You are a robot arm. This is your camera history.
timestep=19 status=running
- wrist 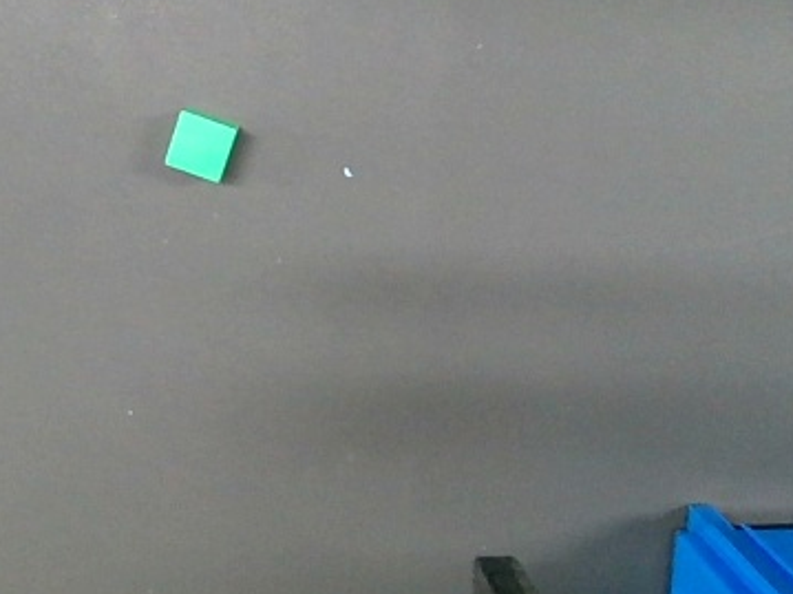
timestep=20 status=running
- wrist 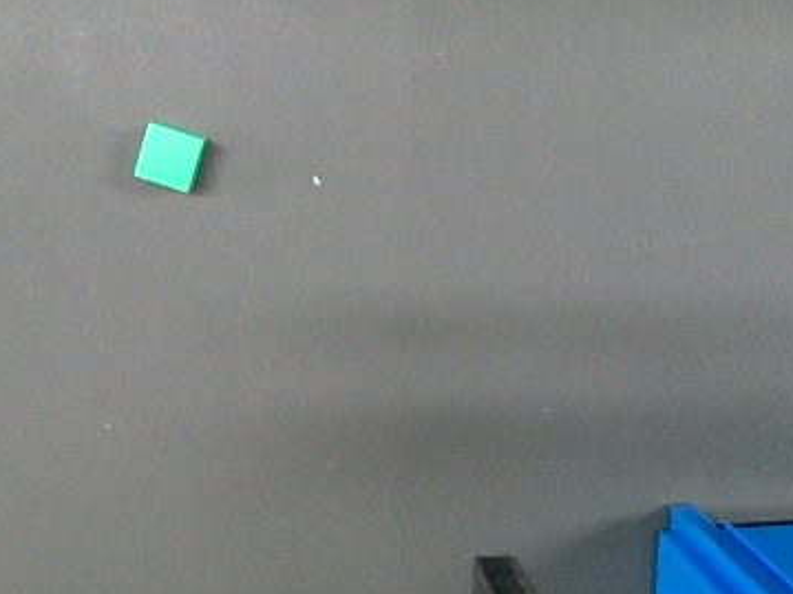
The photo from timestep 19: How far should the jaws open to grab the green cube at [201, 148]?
The green cube at [201, 148]: about 0.041m.

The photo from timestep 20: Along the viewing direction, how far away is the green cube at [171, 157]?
I'd estimate 0.540m.

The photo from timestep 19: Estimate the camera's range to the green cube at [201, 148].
The camera is 0.534m from the green cube at [201, 148].

